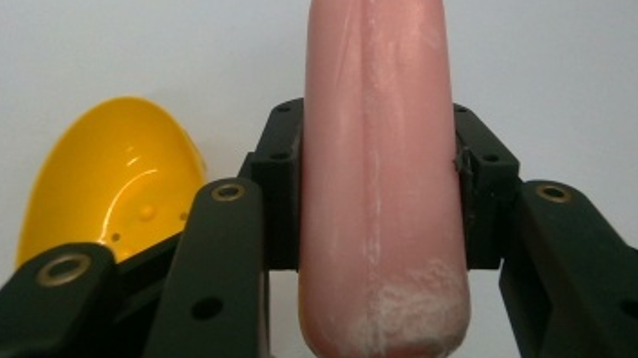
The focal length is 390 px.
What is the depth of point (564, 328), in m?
0.06
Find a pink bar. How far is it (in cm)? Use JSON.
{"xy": [384, 282], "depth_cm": 7.0}
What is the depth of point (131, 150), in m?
0.19
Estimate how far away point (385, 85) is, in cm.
8.2
